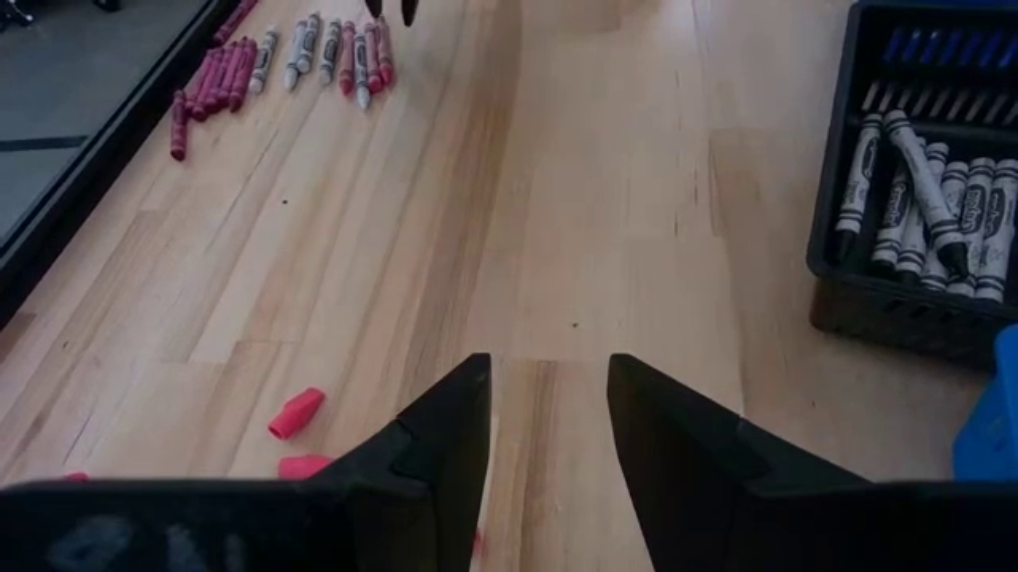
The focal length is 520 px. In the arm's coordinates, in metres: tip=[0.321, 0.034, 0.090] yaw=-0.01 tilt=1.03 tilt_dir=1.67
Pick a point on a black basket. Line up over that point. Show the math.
Black basket: at (945, 324)
Where the gripper would land: (591, 507)
Gap right in the picture: about 0.117 m
Gap up in the picture: about 0.037 m
Picture right, in the arm's axes = (cos(yaw), sin(yaw)) = (cos(-0.01), sin(-0.01)) = (1.000, -0.010)
Picture up, in the arm's axes = (-sin(yaw), cos(yaw)) = (0.010, 1.000)
Move = gap right * picture right + gap up * picture up = 0.117 * (1.000, -0.010) + 0.037 * (0.010, 1.000) = (0.117, 0.036) m
New position = tip + move = (0.321, 0.034) + (0.117, 0.036) = (0.438, 0.070) m
Length of the move = sqrt(0.117^2 + 0.036^2) = 0.122 m
Lined up to begin with (within 0.02 m)? 0.122 >= 0.02, so no
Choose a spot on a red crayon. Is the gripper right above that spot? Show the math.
Red crayon: at (347, 26)
Where the gripper would land: (591, 507)
Gap right in the picture: about -0.156 m
Gap up in the picture: about 0.367 m
Picture right, in the arm's axes = (cos(yaw), sin(yaw)) = (cos(-0.01), sin(-0.01)) = (1.000, -0.010)
Picture up, in the arm's axes = (-sin(yaw), cos(yaw)) = (0.010, 1.000)
Move = gap right * picture right + gap up * picture up = -0.156 * (1.000, -0.010) + 0.367 * (0.010, 1.000) = (-0.152, 0.369) m
New position = tip + move = (0.321, 0.034) + (-0.152, 0.369) = (0.169, 0.403) m
Length of the move = sqrt((-0.152)^2 + 0.369^2) = 0.399 m
Lined up (within 0.02 m)? 0.399 >= 0.02, so no
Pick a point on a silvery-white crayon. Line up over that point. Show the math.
Silvery-white crayon: at (867, 145)
Where the gripper would land: (591, 507)
Gap right in the picture: about 0.144 m
Gap up in the picture: about 0.145 m
Picture right, in the arm's axes = (cos(yaw), sin(yaw)) = (cos(-0.01), sin(-0.01)) = (1.000, -0.010)
Picture up, in the arm's axes = (-sin(yaw), cos(yaw)) = (0.010, 1.000)
Move = gap right * picture right + gap up * picture up = 0.144 * (1.000, -0.010) + 0.145 * (0.010, 1.000) = (0.145, 0.144) m
New position = tip + move = (0.321, 0.034) + (0.145, 0.144) = (0.466, 0.178) m
Length of the move = sqrt(0.145^2 + 0.144^2) = 0.204 m
Lined up to begin with (within 0.02 m)? 0.204 >= 0.02, so no
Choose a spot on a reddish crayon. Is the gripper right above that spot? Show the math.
Reddish crayon: at (376, 86)
Where the gripper would land: (591, 507)
Gap right in the picture: about -0.118 m
Gap up in the picture: about 0.276 m
Picture right, in the arm's axes = (cos(yaw), sin(yaw)) = (cos(-0.01), sin(-0.01)) = (1.000, -0.010)
Picture up, in the arm's axes = (-sin(yaw), cos(yaw)) = (0.010, 1.000)
Move = gap right * picture right + gap up * picture up = -0.118 * (1.000, -0.010) + 0.276 * (0.010, 1.000) = (-0.115, 0.277) m
New position = tip + move = (0.321, 0.034) + (-0.115, 0.277) = (0.206, 0.311) m
Length of the move = sqrt((-0.115)^2 + 0.277^2) = 0.300 m
Lined up (within 0.02 m)? 0.300 >= 0.02, so no
